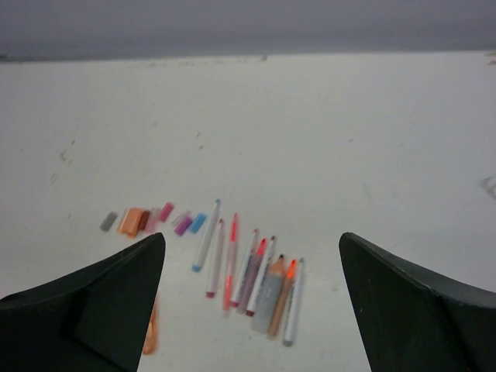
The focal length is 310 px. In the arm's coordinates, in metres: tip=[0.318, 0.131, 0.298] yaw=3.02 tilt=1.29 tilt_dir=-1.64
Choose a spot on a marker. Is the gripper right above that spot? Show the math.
Marker: pixel (198, 261)
Going straight down, the gripper lands at: (287, 288)
Gap right in the image ≈ -0.124 m
Gap up in the image ≈ 0.038 m
Image right, in the arm's axes = (cos(yaw), sin(yaw)) = (cos(3.02), sin(3.02)) = (-0.993, 0.121)
Image up, in the arm's axes = (-sin(yaw), cos(yaw)) = (-0.121, -0.993)
Move = gap right × image right + gap up × image up = -0.124 × (-0.993, 0.121) + 0.038 × (-0.121, -0.993) = (0.119, -0.053) m
Goal = tip + move = (0.318, 0.131) + (0.119, -0.053) = (0.437, 0.078) m
Length of the move = √(0.119² + (-0.053)²) = 0.130 m
Lined up (within 0.02 m)? 0.130 ≥ 0.02, so no
